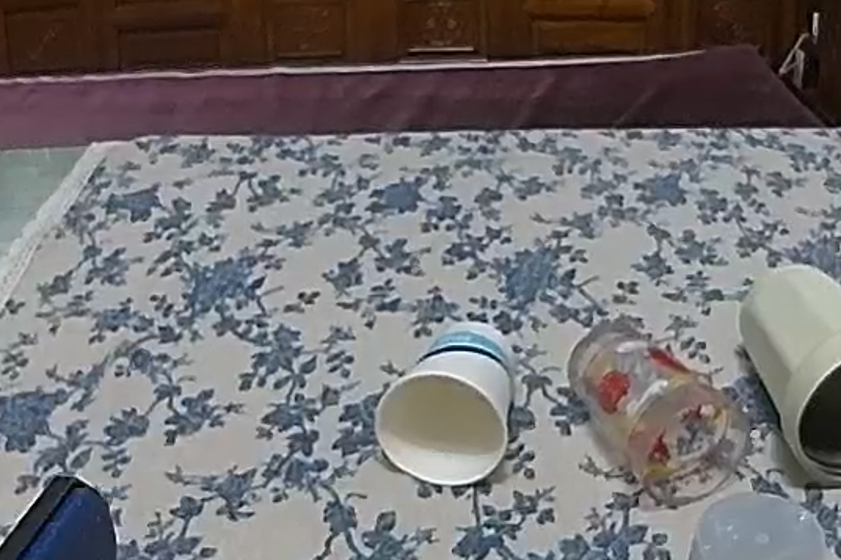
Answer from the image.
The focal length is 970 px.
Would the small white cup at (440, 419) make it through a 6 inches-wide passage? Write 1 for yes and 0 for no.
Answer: 1
